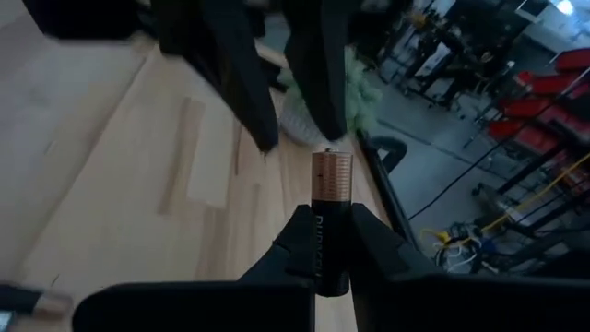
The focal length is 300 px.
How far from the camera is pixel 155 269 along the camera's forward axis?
0.784ft

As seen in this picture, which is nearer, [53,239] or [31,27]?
[53,239]

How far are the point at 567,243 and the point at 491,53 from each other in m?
3.00

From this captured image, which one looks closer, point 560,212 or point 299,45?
point 299,45

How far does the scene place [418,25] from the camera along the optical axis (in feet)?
13.75

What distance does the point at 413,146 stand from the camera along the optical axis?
10.289 ft

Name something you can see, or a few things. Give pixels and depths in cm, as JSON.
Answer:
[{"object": "battery", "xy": [332, 229], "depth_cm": 9.8}]

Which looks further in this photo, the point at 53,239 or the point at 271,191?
the point at 271,191

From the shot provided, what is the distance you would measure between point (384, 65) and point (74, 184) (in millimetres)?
4641

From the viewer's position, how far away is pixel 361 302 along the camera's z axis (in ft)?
0.26

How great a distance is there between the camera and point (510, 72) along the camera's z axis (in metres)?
4.05

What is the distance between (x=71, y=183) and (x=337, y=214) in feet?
0.84

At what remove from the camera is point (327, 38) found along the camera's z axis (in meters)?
0.13

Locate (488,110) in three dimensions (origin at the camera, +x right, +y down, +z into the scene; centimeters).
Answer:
(255.6, -77.1, 401.3)

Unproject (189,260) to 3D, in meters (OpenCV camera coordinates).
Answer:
(-0.093, 0.080, 0.258)

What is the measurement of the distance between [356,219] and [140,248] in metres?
0.22

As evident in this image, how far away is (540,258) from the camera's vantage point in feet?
7.02

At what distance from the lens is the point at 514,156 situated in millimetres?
3741
